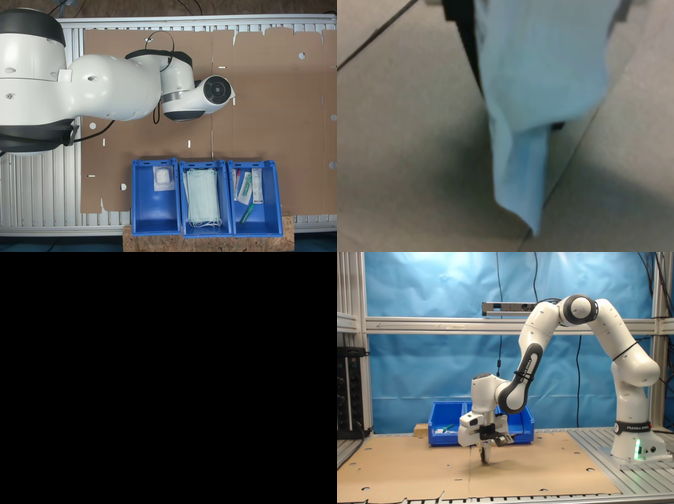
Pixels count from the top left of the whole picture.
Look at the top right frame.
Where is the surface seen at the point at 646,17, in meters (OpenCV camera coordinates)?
(0.049, -0.038, 0.143)

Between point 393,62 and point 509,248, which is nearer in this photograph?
point 509,248

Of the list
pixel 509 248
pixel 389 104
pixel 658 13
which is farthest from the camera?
pixel 658 13

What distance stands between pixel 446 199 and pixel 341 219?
25mm

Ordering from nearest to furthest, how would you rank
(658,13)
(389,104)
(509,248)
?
(509,248)
(389,104)
(658,13)

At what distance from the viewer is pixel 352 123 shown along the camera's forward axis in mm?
114

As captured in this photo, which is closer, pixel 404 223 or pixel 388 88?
pixel 404 223

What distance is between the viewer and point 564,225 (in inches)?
3.92

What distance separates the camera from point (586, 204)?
0.338 feet

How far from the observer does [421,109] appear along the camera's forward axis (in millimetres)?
118

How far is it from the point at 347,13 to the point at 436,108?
49 millimetres

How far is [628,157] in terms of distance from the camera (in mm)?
111

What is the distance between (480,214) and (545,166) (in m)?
0.02

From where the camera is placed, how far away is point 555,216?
0.331 ft

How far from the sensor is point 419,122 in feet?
0.38

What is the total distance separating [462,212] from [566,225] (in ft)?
0.08

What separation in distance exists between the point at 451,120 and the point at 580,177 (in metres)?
0.04

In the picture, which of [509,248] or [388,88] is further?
[388,88]

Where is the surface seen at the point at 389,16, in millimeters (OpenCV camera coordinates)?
(-38, -36, 138)

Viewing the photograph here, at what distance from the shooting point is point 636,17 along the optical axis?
0.14 metres

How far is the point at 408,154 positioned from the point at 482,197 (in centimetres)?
2.3

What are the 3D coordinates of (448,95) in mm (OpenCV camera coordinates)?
(-17, -9, 121)

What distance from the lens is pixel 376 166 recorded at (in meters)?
0.11
